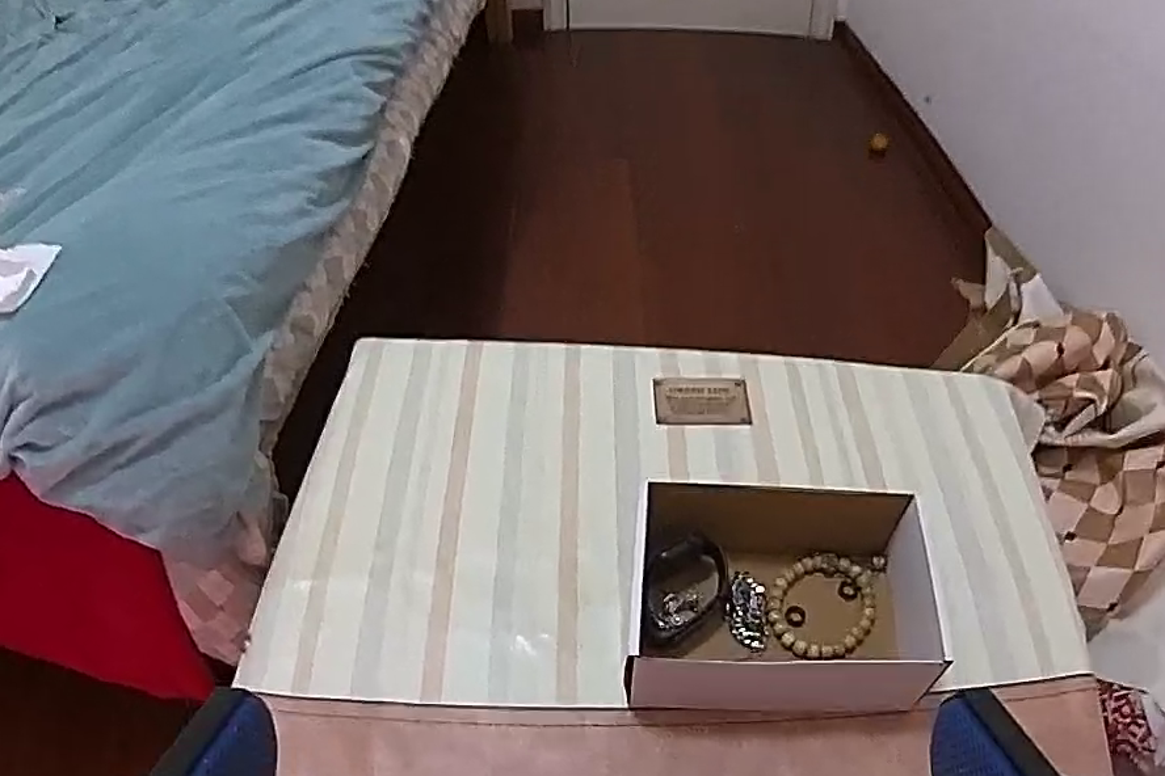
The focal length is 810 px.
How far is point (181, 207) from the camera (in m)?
0.572
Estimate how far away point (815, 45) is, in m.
2.293
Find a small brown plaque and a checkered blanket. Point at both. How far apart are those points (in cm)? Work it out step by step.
Small brown plaque: pixel (702, 399), depth ≈ 63.2 cm
Checkered blanket: pixel (1103, 463), depth ≈ 88.6 cm
Offset across the image ≈ 56.6 cm
Depth offset = 88.6 - 63.2 = 25.4 cm
Straight-line distance = √(offset across the image² + depth offset²) = √(56.6² + 25.4²) = 62.0 cm
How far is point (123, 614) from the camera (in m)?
0.632
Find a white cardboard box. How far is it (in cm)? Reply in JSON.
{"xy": [791, 683], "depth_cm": 43.0}
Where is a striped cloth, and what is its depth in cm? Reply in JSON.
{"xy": [490, 515], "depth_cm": 55.9}
